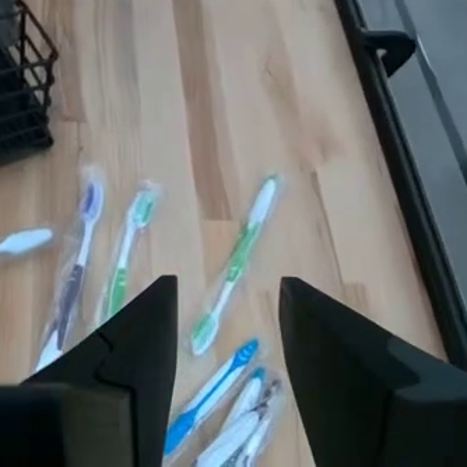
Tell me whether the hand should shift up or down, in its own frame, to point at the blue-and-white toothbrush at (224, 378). It's down in the gripper's frame.
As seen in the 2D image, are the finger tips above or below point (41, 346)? The finger tips appear above point (41, 346) in the 2D image.
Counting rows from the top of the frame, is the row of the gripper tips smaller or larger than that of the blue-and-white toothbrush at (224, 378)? The row number is smaller for the gripper tips.
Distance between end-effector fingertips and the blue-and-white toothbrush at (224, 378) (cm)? I'd put it at 23.9 centimetres.
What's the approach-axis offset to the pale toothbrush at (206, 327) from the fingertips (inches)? That'd be 7.5 inches.
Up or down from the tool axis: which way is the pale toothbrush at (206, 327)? You'd move down.
